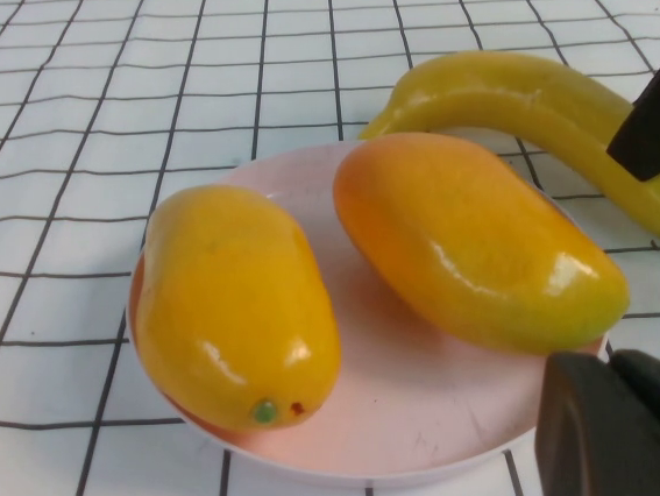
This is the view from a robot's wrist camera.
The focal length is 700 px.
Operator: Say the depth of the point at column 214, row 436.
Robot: Depth: 228 mm.
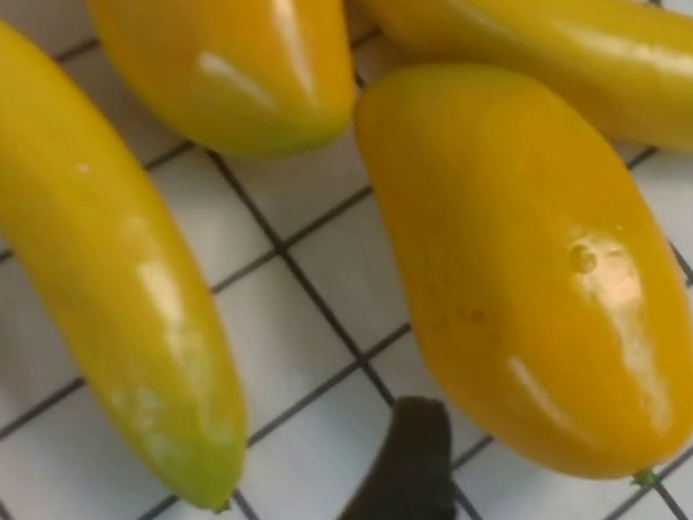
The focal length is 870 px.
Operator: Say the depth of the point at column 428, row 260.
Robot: Depth: 210 mm.
